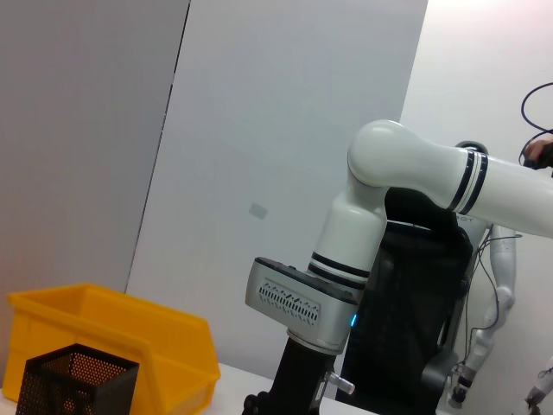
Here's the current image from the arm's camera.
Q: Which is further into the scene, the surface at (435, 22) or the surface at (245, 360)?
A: the surface at (435, 22)
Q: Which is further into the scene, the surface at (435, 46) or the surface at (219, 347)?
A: the surface at (435, 46)
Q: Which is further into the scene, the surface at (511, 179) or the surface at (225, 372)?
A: the surface at (225, 372)
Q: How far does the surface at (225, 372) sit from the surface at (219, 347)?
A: 87 millimetres
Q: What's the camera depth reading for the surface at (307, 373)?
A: 500 millimetres
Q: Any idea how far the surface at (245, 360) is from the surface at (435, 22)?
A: 1920 millimetres
